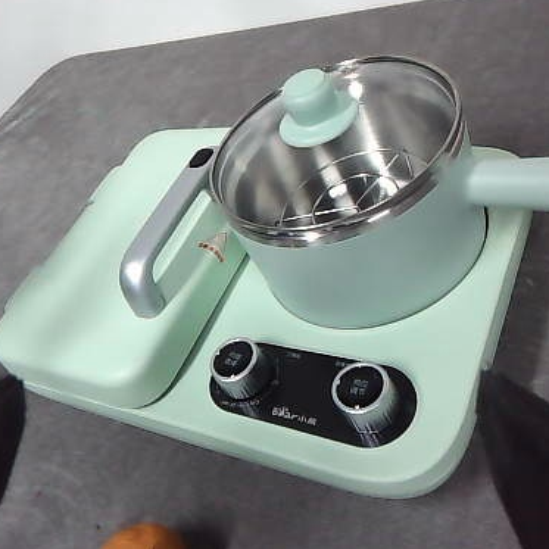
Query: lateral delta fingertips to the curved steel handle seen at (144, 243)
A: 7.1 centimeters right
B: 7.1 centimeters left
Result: B
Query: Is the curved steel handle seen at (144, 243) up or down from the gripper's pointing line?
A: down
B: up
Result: A
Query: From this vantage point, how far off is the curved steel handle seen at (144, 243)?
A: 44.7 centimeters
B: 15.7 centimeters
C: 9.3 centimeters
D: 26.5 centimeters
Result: A
